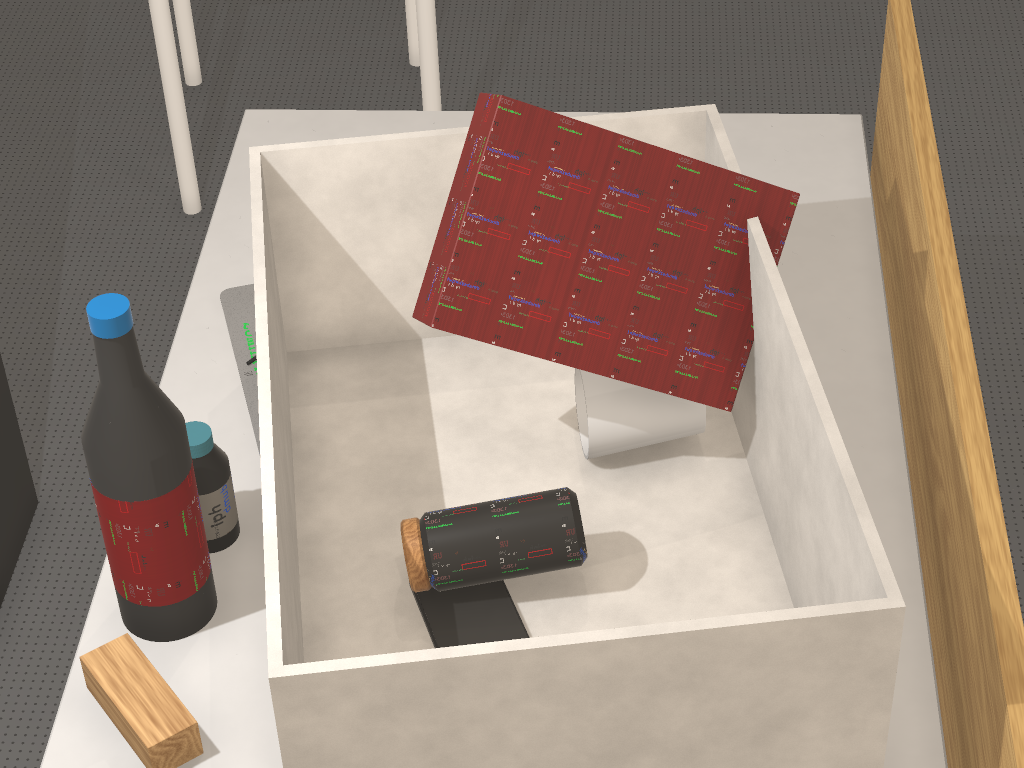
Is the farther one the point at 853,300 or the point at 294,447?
the point at 853,300

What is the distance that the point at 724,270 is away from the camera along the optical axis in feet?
5.152

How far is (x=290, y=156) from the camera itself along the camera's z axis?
167.2 centimetres

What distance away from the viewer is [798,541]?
1499mm

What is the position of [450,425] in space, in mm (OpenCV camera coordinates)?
(-53, 36, 1719)

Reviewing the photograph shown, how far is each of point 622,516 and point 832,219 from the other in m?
0.475

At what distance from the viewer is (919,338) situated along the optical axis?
173.5 centimetres

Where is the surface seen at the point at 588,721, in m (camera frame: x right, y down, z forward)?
(0.049, 0.218, 1.276)

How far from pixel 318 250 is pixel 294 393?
5.11 inches

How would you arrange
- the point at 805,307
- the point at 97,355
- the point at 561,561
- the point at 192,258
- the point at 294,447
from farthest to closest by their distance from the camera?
1. the point at 192,258
2. the point at 805,307
3. the point at 294,447
4. the point at 561,561
5. the point at 97,355

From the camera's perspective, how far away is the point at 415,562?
1.516 m

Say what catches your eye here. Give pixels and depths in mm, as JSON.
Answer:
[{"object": "bottle", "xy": [144, 488], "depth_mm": 1437}, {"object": "box", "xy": [600, 252], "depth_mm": 1535}]

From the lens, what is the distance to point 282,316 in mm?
1778

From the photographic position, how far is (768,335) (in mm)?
1532

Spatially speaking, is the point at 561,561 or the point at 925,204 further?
the point at 925,204

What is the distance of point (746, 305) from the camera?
1.582m

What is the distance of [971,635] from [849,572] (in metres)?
0.144

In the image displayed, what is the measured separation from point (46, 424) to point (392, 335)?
1.016 m
